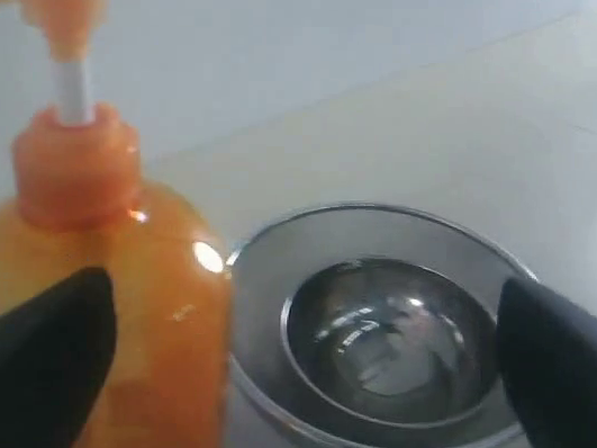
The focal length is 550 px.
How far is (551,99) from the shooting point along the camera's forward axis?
78.5cm

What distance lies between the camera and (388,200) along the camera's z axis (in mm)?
566

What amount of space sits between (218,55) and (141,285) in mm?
467

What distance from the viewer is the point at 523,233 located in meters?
0.533

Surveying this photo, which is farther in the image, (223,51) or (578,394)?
(223,51)

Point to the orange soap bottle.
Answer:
[107, 263]

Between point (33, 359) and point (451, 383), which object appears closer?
point (33, 359)

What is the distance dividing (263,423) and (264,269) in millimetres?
114

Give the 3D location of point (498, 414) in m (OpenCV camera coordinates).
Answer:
(0.112, 0.106, 0.317)

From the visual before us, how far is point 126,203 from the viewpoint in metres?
0.179

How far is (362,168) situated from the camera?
628 millimetres

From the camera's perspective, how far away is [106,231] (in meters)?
0.179

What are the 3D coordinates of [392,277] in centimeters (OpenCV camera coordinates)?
(7.4, 4.2, 43.5)

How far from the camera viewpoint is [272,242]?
0.456 m

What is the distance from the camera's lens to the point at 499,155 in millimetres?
652

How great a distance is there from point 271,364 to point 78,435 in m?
0.253

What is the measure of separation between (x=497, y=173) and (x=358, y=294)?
0.285 metres

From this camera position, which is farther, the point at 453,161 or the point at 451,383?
the point at 453,161
